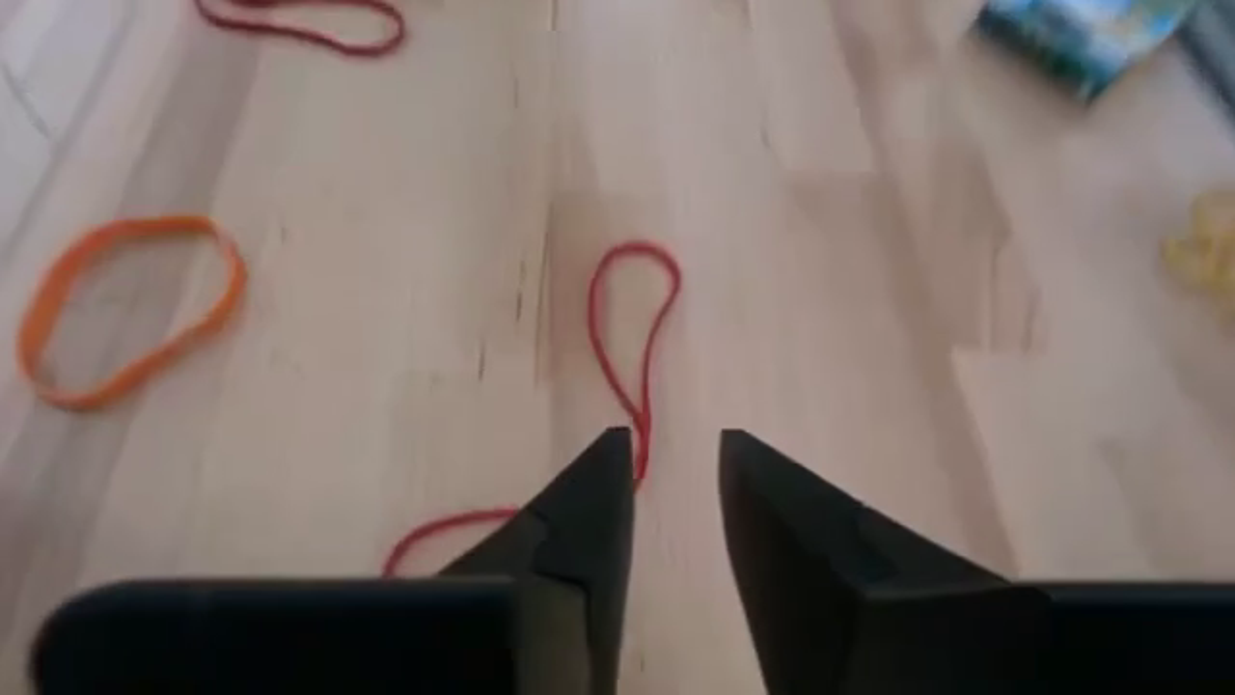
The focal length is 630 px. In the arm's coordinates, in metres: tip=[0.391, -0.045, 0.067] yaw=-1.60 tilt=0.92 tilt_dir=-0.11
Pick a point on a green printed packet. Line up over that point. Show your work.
Green printed packet: at (1087, 37)
Going straight down, the gripper lands at: (636, 565)
Offset right in the image ≈ 0.207 m
Offset up in the image ≈ 0.230 m
Image right, in the arm's axes = (cos(yaw), sin(yaw)) = (cos(-1.60), sin(-1.60)) = (-0.029, -1.000)
Image up, in the arm's axes = (-sin(yaw), cos(yaw)) = (1.000, -0.029)
Move = offset right × image right + offset up × image up = 0.207 × (-0.029, -1.000) + 0.230 × (1.000, -0.029) = (0.224, -0.214) m
New position = tip + move = (0.391, -0.045) + (0.224, -0.214) = (0.615, -0.259) m
Distance to move = √(0.224² + (-0.214)²) = 0.310 m
Lined up already (within 0.02 m)? 0.310 ≥ 0.02, so no
